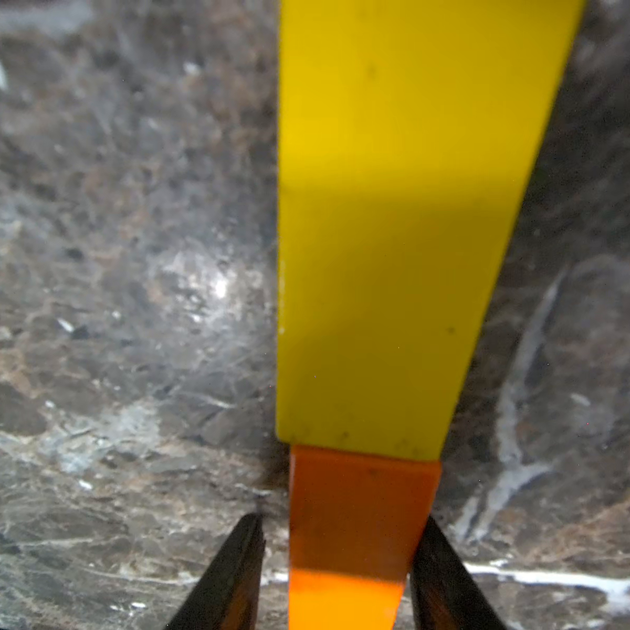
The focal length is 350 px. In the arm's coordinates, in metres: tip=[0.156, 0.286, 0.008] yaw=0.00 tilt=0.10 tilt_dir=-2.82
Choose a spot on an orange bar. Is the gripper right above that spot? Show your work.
Orange bar: pixel (360, 500)
Spot straight below the gripper: (335, 524)
Error right in the picture ≈ 0.006 m
Error up in the picture ≈ 0.028 m
Picture right, in the arm's axes = (cos(yaw), sin(yaw)) = (cos(0.00), sin(0.00)) = (1.000, 0.000)
Picture up, in the arm's axes = (-sin(yaw), cos(yaw)) = (0.000, 1.000)
Move = error right × picture right + error up × picture up = 0.006 × (1.000, 0.000) + 0.028 × (0.000, 1.000) = (0.006, 0.028) m
Goal = tip + move = (0.156, 0.286) + (0.006, 0.028) = (0.162, 0.314) m
Length of the move = √(0.006² + 0.028²) = 0.029 m
Lined up (within 0.02 m)? 0.029 ≥ 0.02, so no
